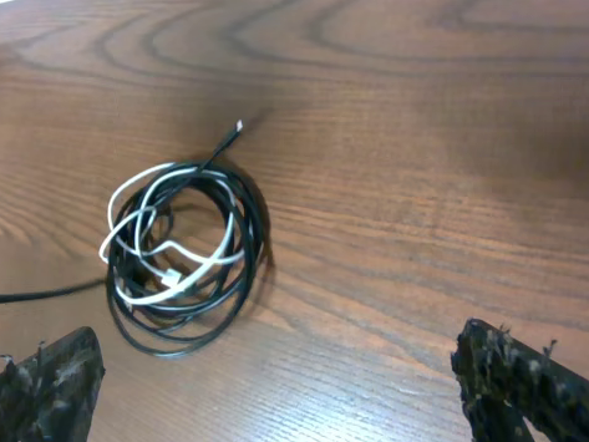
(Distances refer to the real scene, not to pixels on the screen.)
| d(pixel (x=179, y=211), pixel (x=62, y=284)) | 16 cm |
| camera depth of pixel (x=323, y=289) | 29 cm |
| pixel (x=62, y=284) depth (from camera) | 41 cm |
